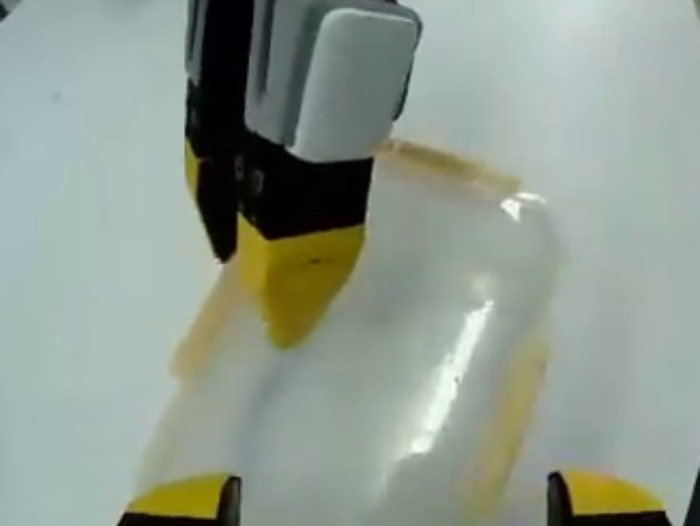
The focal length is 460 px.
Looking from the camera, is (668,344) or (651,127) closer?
(668,344)

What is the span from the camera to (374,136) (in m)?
0.09

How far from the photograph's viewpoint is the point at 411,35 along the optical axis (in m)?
0.07

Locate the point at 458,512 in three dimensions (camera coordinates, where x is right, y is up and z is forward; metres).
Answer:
(0.044, -0.109, 0.173)

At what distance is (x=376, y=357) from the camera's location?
21.3 centimetres

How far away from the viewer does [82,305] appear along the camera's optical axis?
0.26 meters

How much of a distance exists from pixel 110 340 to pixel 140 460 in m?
0.07

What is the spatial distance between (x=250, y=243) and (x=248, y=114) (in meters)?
0.03

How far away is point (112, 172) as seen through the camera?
12.28 inches

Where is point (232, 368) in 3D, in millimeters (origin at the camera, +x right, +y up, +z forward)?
(-61, -53, 223)

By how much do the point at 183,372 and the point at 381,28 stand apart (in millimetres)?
207

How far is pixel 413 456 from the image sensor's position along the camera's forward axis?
0.617 feet

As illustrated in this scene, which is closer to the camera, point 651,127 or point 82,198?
point 651,127

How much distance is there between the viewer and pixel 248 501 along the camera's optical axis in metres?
0.19

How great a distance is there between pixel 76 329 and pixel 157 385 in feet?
0.27

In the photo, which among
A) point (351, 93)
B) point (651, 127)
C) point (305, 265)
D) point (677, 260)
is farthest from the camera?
point (651, 127)

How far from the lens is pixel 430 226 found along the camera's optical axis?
24.0 cm

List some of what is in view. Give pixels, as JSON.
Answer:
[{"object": "clear container", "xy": [383, 391]}]
